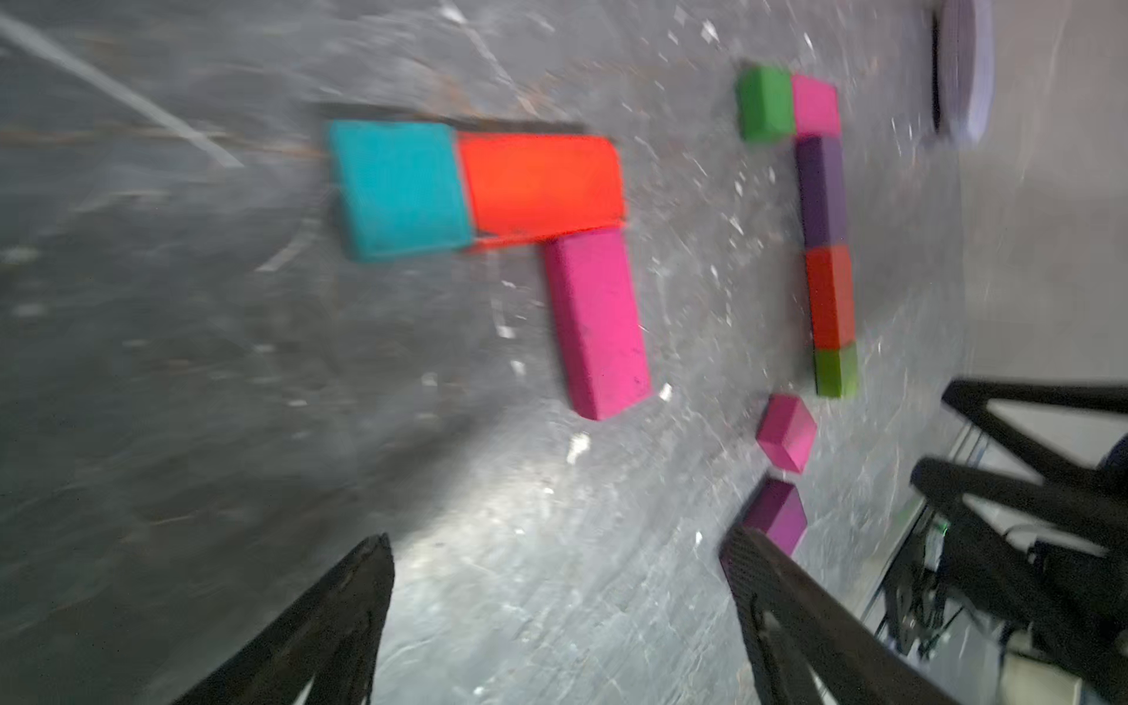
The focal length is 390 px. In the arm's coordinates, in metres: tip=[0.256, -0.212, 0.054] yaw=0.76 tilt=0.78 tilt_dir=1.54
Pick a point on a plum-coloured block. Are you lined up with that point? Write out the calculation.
Plum-coloured block: pixel (585, 258)
Where the gripper would land if it went straight down: (488, 506)
Offset right in the picture: about 0.028 m
Offset up in the picture: about 0.077 m
Picture right, in the arm's axes = (cos(yaw), sin(yaw)) = (cos(0.76), sin(0.76)) = (0.725, 0.689)
Picture up, in the arm's axes = (-sin(yaw), cos(yaw)) = (-0.689, 0.725)
Move = offset right * picture right + offset up * picture up = 0.028 * (0.725, 0.689) + 0.077 * (-0.689, 0.725) = (-0.033, 0.075) m
Target = tip + move = (0.256, -0.212) + (-0.033, 0.075) = (0.223, -0.137) m
Length of the move = sqrt((-0.033)^2 + 0.075^2) = 0.082 m
Lined up (within 0.02 m)? 0.082 >= 0.02, so no
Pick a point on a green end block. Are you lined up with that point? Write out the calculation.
Green end block: pixel (765, 98)
Where the gripper would land if it went straight down: (488, 506)
Offset right in the picture: about 0.139 m
Offset up in the picture: about 0.167 m
Picture right, in the arm's axes = (cos(yaw), sin(yaw)) = (cos(0.76), sin(0.76)) = (0.725, 0.689)
Picture up, in the arm's axes = (-sin(yaw), cos(yaw)) = (-0.689, 0.725)
Move = offset right * picture right + offset up * picture up = 0.139 * (0.725, 0.689) + 0.167 * (-0.689, 0.725) = (-0.014, 0.217) m
Target = tip + move = (0.256, -0.212) + (-0.014, 0.217) = (0.242, 0.005) m
Length of the move = sqrt((-0.014)^2 + 0.217^2) = 0.217 m
Lined up (within 0.02 m)? 0.217 >= 0.02, so no
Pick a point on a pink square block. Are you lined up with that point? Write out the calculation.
Pink square block: pixel (785, 436)
Where the gripper would land if it went straight down: (488, 506)
Offset right in the picture: about 0.166 m
Offset up in the picture: about 0.005 m
Picture right, in the arm's axes = (cos(yaw), sin(yaw)) = (cos(0.76), sin(0.76)) = (0.725, 0.689)
Picture up, in the arm's axes = (-sin(yaw), cos(yaw)) = (-0.689, 0.725)
Move = offset right * picture right + offset up * picture up = 0.166 * (0.725, 0.689) + 0.005 * (-0.689, 0.725) = (0.117, 0.118) m
Target = tip + move = (0.256, -0.212) + (0.117, 0.118) = (0.373, -0.094) m
Length of the move = sqrt(0.117^2 + 0.118^2) = 0.166 m
Lined up (within 0.02 m)? 0.166 >= 0.02, so no
